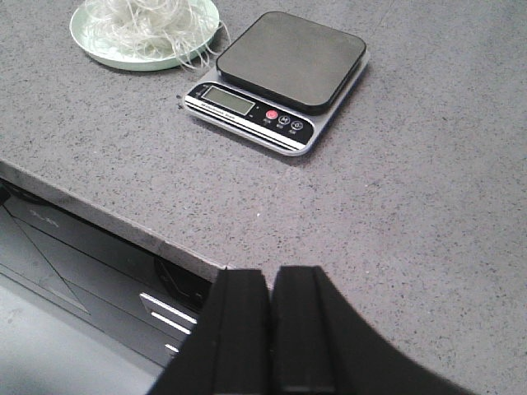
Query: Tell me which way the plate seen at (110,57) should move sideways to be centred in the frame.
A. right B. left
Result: A
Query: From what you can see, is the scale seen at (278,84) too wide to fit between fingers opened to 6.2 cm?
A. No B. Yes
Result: B
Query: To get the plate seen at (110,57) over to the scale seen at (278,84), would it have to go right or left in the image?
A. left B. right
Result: B
